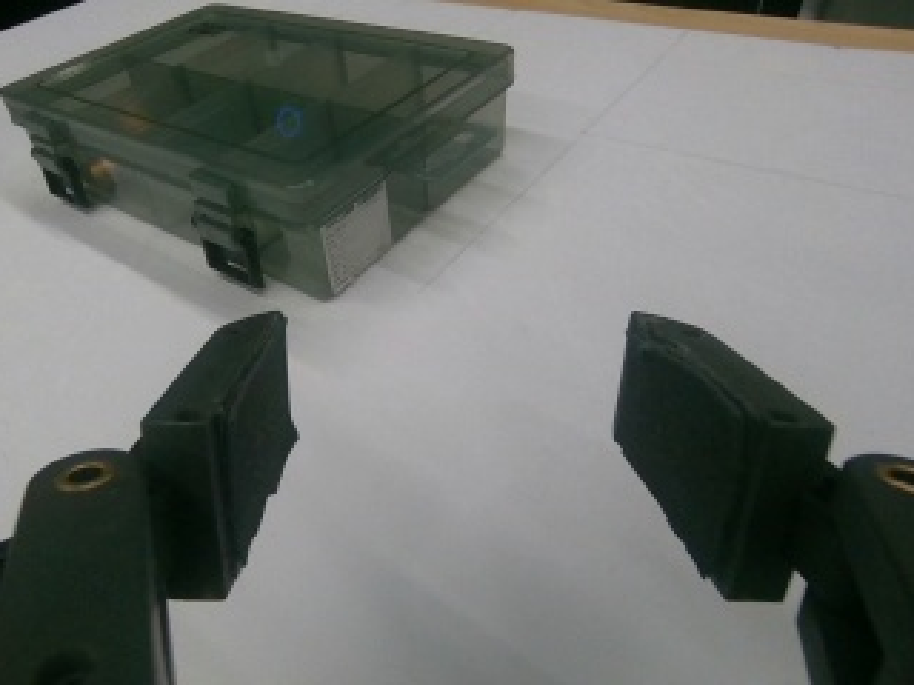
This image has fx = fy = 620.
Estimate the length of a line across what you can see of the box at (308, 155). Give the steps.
Actual size ≈ 20.9 cm
Edges: (9, 113), (470, 179)
Apparent size = √((470 - 9)² + (179 - 113)²) = 466 px
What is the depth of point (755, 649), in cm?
13.0
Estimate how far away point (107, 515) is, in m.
0.06
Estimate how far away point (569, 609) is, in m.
0.14
